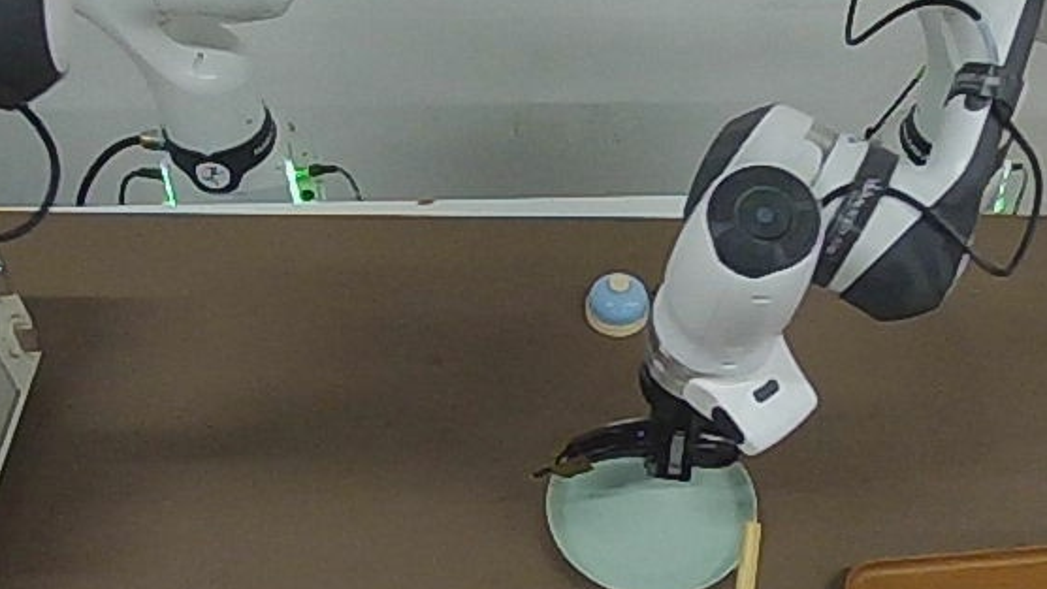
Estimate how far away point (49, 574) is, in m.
0.983
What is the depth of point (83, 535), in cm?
100.5
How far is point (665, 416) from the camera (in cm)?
86.8
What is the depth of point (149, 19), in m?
1.127
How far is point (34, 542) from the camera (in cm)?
99.8
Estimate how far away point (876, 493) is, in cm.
104.5
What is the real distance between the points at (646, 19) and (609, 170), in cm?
30.4
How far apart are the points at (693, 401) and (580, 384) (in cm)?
31.9
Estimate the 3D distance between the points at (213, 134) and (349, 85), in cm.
64.7
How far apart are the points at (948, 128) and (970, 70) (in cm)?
3.9
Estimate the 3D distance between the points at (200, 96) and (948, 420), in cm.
82.1
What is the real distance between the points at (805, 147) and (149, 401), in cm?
67.2
